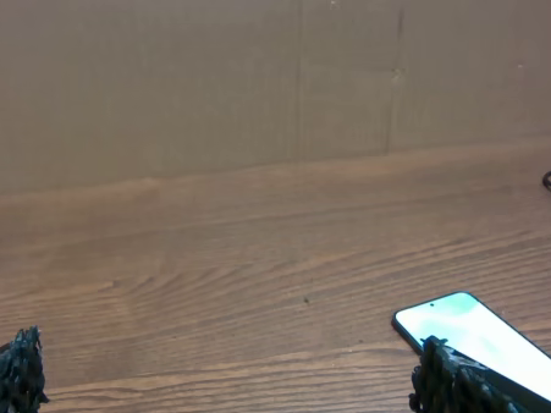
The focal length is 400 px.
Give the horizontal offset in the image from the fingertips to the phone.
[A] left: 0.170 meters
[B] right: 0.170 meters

B

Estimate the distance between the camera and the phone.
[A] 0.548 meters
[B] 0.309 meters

B

